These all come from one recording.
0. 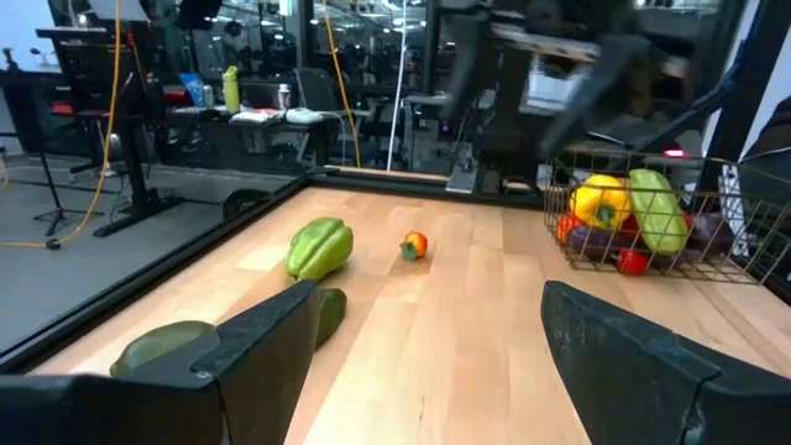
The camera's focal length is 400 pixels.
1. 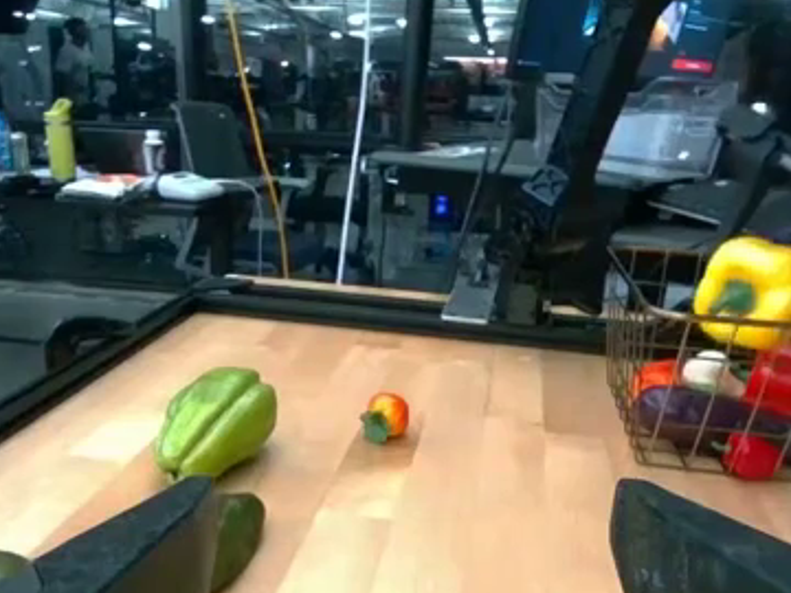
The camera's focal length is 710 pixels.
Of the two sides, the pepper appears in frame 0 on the right.
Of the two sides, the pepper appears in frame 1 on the left.
